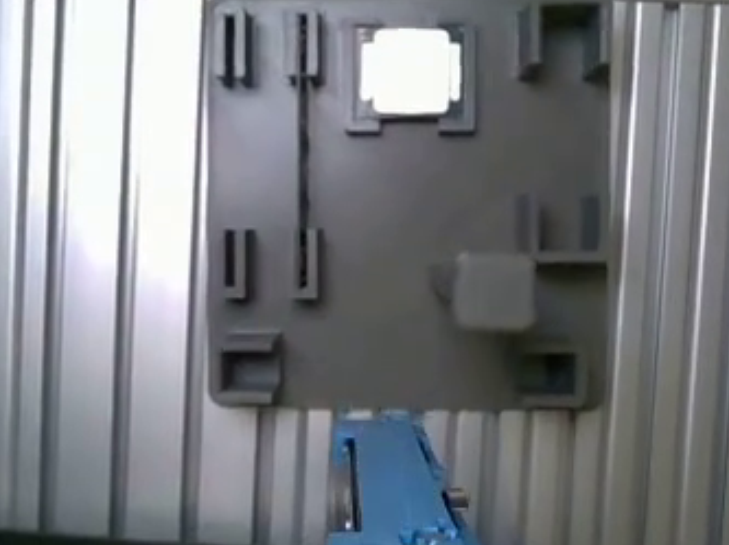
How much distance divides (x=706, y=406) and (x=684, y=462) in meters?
0.032

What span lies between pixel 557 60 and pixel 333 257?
0.496ft

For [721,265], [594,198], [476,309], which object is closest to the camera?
[476,309]

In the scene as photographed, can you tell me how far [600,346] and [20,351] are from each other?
12.09 inches

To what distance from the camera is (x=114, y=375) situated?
456 millimetres

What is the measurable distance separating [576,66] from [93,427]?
315mm

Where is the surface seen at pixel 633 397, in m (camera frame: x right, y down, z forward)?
(0.141, 0.065, 0.455)

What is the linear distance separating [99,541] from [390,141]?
0.257 metres

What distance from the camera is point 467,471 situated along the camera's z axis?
0.457m

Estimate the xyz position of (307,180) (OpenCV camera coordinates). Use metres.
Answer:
(-0.029, -0.047, 0.444)

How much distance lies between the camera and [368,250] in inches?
17.57

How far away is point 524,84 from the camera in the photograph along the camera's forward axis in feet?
1.453

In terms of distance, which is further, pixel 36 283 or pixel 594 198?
pixel 36 283

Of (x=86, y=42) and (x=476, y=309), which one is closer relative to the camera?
(x=476, y=309)

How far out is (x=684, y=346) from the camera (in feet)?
1.493

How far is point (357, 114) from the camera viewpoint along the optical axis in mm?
434

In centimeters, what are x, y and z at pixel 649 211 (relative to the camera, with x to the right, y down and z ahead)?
(14.7, -3.2, 45.2)

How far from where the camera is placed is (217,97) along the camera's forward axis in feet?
1.456

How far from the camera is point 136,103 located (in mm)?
453

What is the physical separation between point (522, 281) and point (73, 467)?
0.276 metres

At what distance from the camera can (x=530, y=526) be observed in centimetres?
45.7

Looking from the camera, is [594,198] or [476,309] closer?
[476,309]

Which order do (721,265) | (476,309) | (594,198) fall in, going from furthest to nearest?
(721,265) > (594,198) > (476,309)
